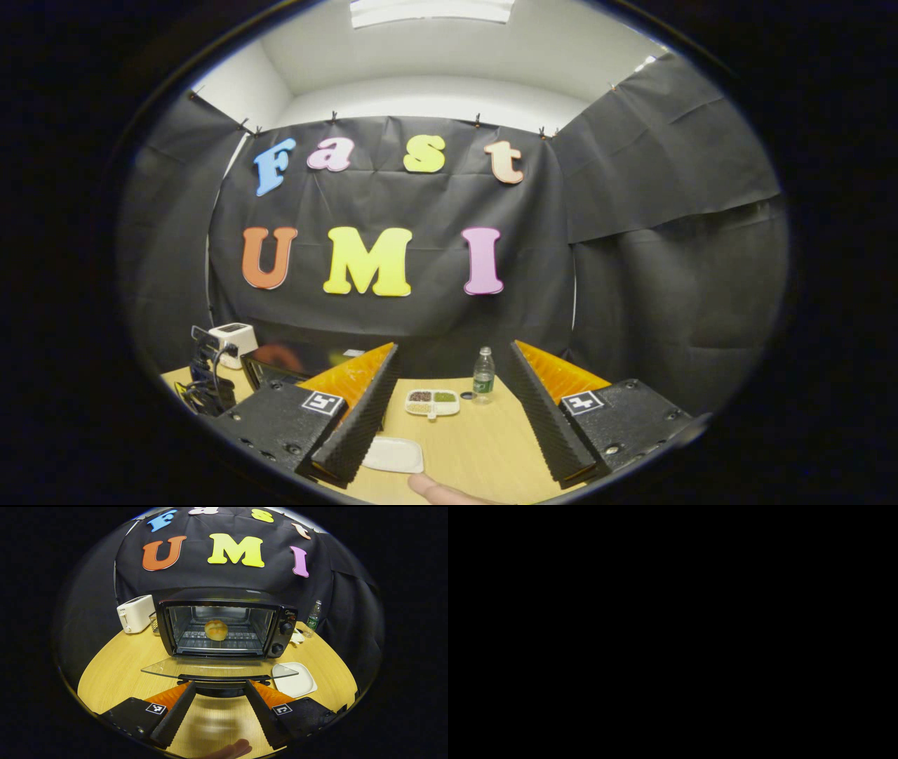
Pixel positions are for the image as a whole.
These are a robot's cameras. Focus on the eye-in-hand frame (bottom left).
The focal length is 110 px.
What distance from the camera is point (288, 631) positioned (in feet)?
0.73

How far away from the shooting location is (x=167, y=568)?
18.34 inches

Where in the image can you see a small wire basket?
[153,622]

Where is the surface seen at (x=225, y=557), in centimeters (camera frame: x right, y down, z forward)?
(1.5, -47.6, 47.0)

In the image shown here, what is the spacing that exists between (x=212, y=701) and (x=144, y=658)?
25.2cm

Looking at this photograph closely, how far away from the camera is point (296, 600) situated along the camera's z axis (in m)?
0.60

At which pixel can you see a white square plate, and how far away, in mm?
(294, 679), 239 mm

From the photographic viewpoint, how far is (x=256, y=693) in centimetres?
10.4

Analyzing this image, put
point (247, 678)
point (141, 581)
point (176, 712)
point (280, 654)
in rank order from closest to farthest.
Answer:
point (176, 712), point (247, 678), point (280, 654), point (141, 581)

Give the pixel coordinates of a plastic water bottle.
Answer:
(312, 619)

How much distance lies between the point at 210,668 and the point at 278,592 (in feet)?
2.02

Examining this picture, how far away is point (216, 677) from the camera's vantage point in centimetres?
14.6

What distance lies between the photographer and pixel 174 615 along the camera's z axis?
0.845 feet

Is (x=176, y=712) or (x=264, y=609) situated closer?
(x=176, y=712)

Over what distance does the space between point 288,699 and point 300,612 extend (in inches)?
30.68

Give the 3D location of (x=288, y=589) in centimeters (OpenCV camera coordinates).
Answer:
(41.2, -32.8, 55.7)

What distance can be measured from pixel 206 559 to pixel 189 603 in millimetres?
472

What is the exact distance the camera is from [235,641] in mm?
323

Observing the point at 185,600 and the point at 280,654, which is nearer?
the point at 185,600

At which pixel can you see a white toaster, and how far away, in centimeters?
(135,613), 34.9 centimeters

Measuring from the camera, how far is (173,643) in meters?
0.27
